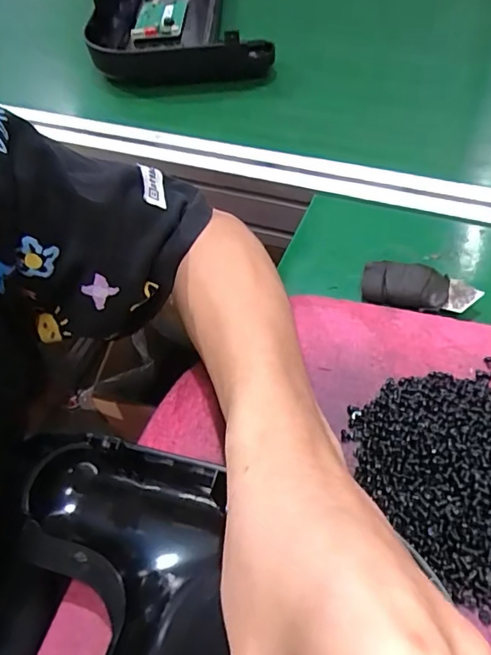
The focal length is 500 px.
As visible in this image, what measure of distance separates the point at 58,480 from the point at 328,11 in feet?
3.103

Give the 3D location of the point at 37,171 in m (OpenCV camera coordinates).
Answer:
(-0.110, -0.083, 0.265)

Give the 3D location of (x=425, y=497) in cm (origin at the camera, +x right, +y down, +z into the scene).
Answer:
(8.7, 8.2, 24.7)

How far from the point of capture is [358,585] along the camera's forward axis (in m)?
0.142

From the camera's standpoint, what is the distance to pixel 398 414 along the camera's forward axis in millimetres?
270

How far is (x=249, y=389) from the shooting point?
0.680 ft

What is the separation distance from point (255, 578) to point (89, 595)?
129 millimetres

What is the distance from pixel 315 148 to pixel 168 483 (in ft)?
1.062

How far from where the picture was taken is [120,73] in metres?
0.562

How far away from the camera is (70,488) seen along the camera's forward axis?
0.262 metres

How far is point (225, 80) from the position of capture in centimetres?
53.4

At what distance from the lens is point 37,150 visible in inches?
10.47

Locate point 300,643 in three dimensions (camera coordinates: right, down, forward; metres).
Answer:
(0.015, 0.086, 0.142)

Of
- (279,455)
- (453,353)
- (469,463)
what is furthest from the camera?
(453,353)

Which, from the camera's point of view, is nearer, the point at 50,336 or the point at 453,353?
the point at 453,353

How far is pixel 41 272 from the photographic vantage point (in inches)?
11.46

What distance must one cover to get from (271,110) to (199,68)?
102mm

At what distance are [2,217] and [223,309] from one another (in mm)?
126

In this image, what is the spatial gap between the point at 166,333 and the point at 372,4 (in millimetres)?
740

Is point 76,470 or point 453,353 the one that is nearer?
point 76,470

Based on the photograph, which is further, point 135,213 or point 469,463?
point 135,213

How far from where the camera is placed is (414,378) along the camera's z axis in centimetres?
28.7

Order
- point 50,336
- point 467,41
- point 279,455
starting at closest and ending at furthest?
1. point 279,455
2. point 50,336
3. point 467,41
